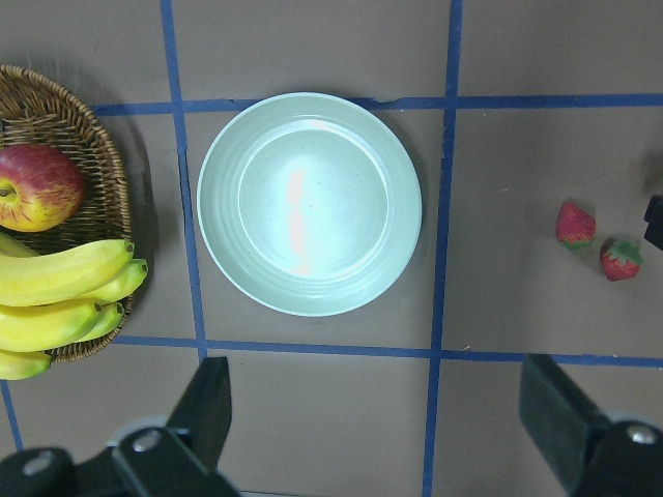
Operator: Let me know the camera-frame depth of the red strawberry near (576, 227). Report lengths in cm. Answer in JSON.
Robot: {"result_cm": 39.8}
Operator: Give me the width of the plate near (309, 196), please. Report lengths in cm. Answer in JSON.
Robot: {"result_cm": 19.7}
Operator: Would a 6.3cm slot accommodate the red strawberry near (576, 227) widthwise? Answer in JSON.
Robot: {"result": true}
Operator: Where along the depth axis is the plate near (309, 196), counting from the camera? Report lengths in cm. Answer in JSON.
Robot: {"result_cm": 43.6}
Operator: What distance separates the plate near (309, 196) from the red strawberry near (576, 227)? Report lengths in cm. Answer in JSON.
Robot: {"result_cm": 22.7}
